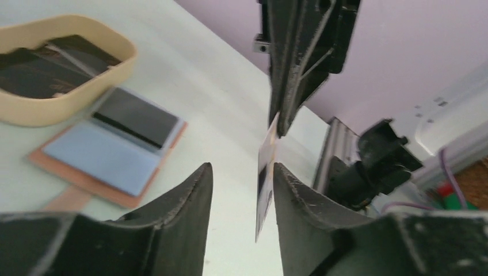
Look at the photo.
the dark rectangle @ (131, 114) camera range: 0.297 meters
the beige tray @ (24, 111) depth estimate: 0.225 meters
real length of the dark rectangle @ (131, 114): 0.085 meters
